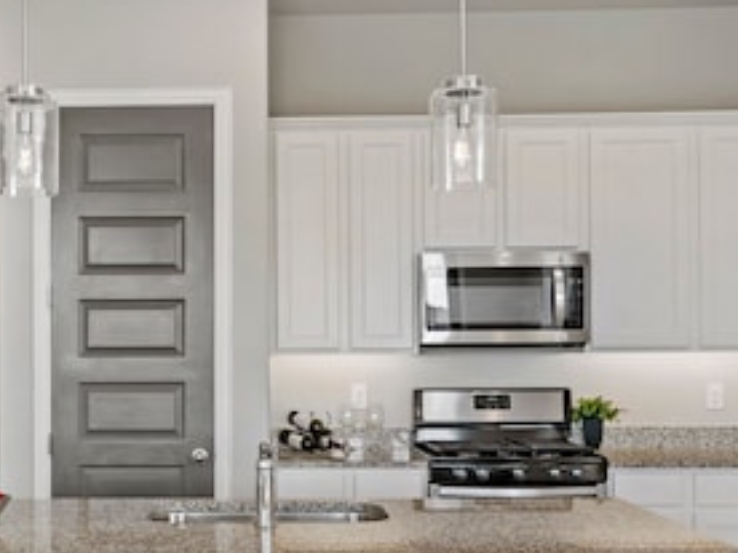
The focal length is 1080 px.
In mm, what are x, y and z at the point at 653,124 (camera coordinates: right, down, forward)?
(1242, -666, 5016)

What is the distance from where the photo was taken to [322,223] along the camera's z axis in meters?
4.84

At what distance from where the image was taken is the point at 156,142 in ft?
14.6

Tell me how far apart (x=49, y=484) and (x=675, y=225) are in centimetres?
294

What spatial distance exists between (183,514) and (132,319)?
1.64m

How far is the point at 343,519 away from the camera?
2.90 metres

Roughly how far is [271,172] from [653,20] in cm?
201

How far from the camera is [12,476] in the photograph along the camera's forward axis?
4.29m

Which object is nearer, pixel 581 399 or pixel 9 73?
pixel 9 73

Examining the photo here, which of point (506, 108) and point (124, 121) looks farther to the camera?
point (506, 108)

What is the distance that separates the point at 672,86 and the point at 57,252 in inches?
118

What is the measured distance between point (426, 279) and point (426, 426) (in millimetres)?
730

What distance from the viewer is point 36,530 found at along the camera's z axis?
2.59 m

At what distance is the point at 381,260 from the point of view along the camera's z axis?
192 inches

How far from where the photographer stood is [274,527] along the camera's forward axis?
107 inches

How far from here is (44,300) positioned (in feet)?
14.2

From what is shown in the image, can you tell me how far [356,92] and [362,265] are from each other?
933 mm

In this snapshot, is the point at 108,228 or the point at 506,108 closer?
the point at 108,228

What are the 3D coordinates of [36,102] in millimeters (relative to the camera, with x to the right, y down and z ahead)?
(-798, -417, 2532)

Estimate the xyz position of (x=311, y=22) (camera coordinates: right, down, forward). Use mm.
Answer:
(-288, -1219, 5275)

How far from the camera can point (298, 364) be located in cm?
508
